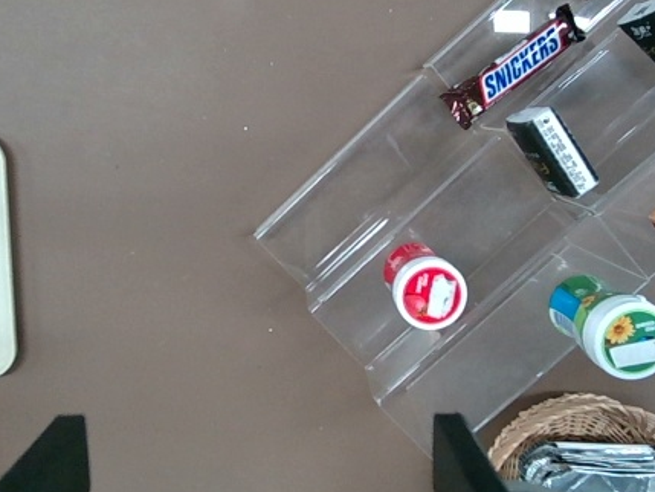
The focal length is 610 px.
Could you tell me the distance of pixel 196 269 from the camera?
62.1 centimetres

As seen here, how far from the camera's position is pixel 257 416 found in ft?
2.140

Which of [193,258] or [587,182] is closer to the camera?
[587,182]

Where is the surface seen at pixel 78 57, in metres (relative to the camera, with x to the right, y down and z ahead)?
(-0.243, -0.184, 0.575)

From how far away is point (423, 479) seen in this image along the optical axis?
0.670 meters

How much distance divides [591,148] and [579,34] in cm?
12.7

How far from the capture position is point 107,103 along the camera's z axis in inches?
23.04

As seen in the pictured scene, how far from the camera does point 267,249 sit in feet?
2.017

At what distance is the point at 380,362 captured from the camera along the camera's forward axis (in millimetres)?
589

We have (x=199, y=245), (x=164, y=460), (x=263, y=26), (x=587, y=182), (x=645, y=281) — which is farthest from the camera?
(x=164, y=460)

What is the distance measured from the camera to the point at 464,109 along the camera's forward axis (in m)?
0.515

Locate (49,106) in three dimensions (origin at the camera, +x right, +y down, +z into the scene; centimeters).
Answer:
(-27.6, -13.9, 58.5)

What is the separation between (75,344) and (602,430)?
0.547 m

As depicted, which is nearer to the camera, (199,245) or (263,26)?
(263,26)

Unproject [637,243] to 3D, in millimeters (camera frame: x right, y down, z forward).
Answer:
(263, -3, 531)

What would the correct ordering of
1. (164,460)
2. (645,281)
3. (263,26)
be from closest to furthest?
(645,281), (263,26), (164,460)

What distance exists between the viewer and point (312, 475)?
0.667 metres

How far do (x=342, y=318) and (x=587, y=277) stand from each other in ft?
0.794

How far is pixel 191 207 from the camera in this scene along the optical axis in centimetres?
60.8

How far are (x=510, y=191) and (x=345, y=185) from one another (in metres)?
0.164

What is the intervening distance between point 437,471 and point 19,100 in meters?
0.585

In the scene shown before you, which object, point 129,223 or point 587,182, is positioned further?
point 129,223

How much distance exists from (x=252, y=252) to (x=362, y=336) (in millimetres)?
139
